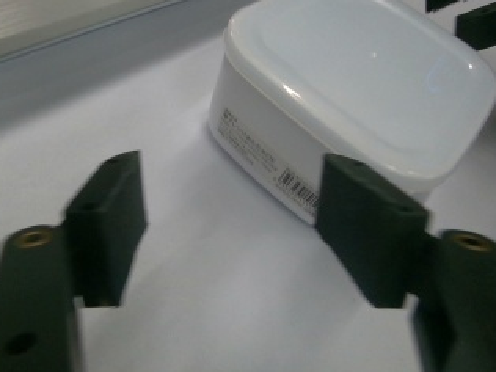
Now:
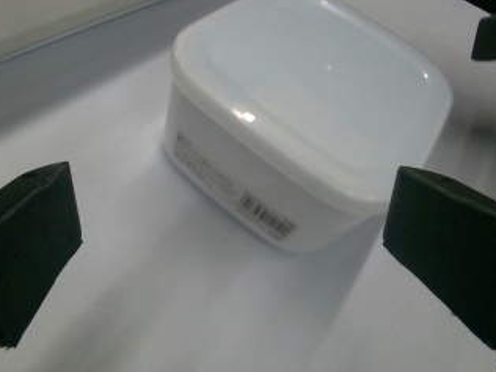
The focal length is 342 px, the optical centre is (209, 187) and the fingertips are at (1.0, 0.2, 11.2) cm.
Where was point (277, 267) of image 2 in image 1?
[307, 243]
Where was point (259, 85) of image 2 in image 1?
[308, 66]
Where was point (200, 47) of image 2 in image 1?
[253, 29]
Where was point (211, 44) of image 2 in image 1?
[263, 27]
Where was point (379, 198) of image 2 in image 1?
[419, 175]
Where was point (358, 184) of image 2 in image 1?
[400, 161]
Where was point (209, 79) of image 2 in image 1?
[261, 57]
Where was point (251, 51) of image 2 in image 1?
[301, 35]
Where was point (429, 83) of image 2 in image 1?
[474, 75]
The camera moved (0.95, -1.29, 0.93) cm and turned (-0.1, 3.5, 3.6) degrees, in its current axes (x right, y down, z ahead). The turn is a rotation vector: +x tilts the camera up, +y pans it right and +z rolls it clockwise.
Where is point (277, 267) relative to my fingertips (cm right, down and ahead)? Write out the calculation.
In image 1: (307, 243)
Lens distortion: small
With the camera's turn undone = (307, 243) rotated by (0.1, -3.5, -3.6) degrees = (288, 236)
Shift in y = 236 − 267 = -31 px
Pixels from centre = 236 − 187 = 49 px
Depth = (focal length × move down − pixels from centre × move ahead) ÷ shift = (342 × (-1.29) − 49 × 0.93) ÷ (-31) = (-441.18 − 45.57) ÷ (-31) = -486.75 ÷ (-31) = 15.7 cm
Right of the camera = (x − centre x) × depth ÷ focal length = (277 − 209) × 15.7 ÷ 342 = 3.1 cm
Down from the camera = (y − centre y) × depth ÷ focal length = (267 − 187) × 15.7 ÷ 342 = 3.7 cm
Offset = (right, down, depth) − fingertips = (3.1, 3.7, 15.7) − (1.0, 0.2, 11.2) = (2.1, 3.5, 4.5) cm
Between the fingers? no
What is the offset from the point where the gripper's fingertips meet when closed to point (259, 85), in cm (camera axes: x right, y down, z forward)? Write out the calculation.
In image 1: (308, 66)
Lens distortion: small
With the camera's turn undone = (308, 66) rotated by (0.1, -3.5, -3.6) degrees = (278, 62)
Shift in y = 62 − 85 = -23 px
Pixels from centre = 62 − 187 = -125 px
Depth = (focal length × move down − pixels from centre × move ahead) ÷ shift = (342 × (-1.29) − (-125) × 0.93) ÷ (-23) = (-441.18 − (-116.25)) ÷ (-23) = -324.93 ÷ (-23) = 14.1 cm
Right of the camera = (x − centre x) × depth ÷ focal length = (259 − 209) × 14.1 ÷ 342 = 2.1 cm
Down from the camera = (y − centre y) × depth ÷ focal length = (85 − 187) × 14.1 ÷ 342 = -4.2 cm
Offset = (right, down, depth) − fingertips = (2.1, -4.2, 14.1) − (1.0, 0.2, 11.2) = (1.1, -4.4, 2.9) cm
Between the fingers? no
